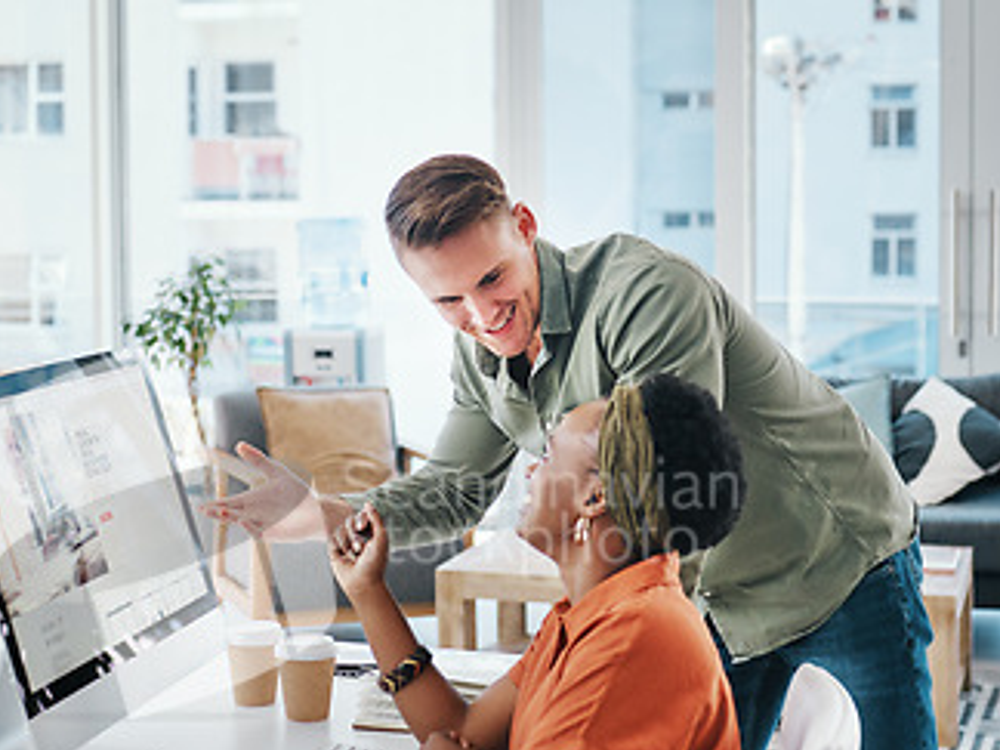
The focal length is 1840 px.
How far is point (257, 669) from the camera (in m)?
2.556
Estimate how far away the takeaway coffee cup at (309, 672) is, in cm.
249.0
